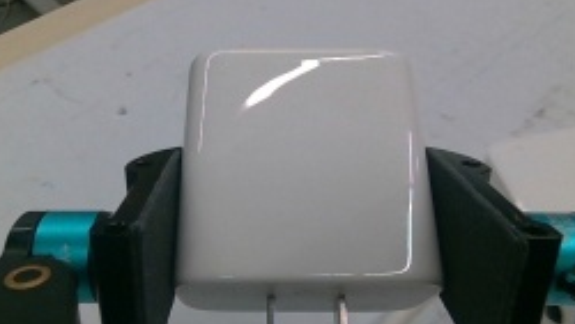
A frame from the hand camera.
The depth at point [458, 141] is 251 millimetres.
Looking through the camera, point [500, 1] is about 327 millimetres away.
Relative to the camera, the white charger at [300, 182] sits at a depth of 84 millimetres.
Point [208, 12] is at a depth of 340 millimetres.
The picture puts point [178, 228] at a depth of 83 millimetres.
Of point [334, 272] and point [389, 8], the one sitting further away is point [389, 8].
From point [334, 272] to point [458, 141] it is 190 millimetres.
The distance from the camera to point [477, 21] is 314 millimetres.
